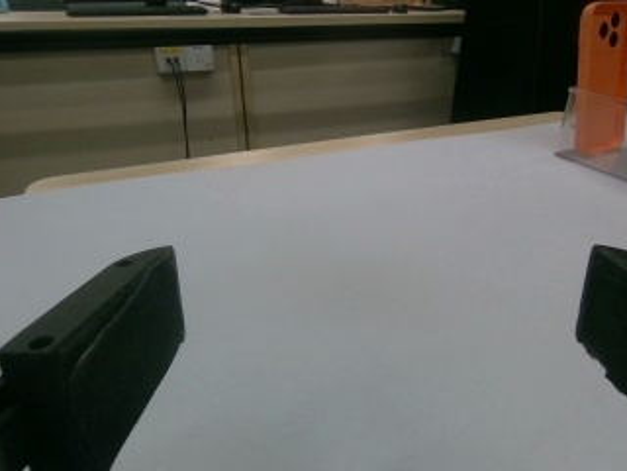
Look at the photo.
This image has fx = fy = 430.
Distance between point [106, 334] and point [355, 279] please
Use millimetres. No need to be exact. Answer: About 214 millimetres
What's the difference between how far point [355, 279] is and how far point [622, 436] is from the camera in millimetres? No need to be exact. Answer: About 100 millimetres
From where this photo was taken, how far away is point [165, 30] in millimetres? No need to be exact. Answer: About 1297 millimetres
